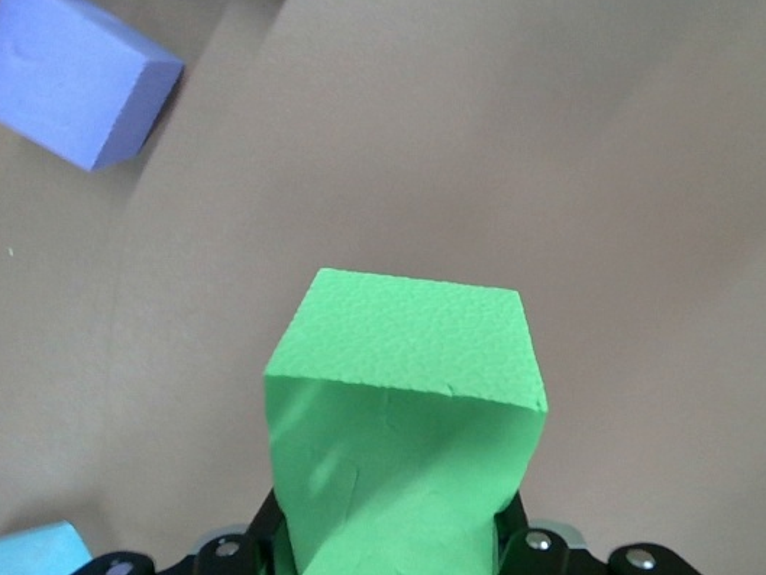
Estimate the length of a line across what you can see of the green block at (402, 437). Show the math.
Actual span ≈ 5.6 cm
Endpoints: (269, 424), (534, 451)
Apparent span = √((534 - 269)² + (451 - 424)²) = 266 px
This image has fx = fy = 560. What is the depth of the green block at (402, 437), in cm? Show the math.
Distance = focal length × actual span / apparent span = 560 × 5.6 / 266 = 11.8 cm
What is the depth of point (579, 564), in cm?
11.3
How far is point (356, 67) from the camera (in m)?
0.313
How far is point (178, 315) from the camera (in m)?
0.352
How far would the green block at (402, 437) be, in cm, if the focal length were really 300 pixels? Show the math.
Distance = focal length × actual span / apparent span = 300 × 5.6 / 266 = 6.3 cm
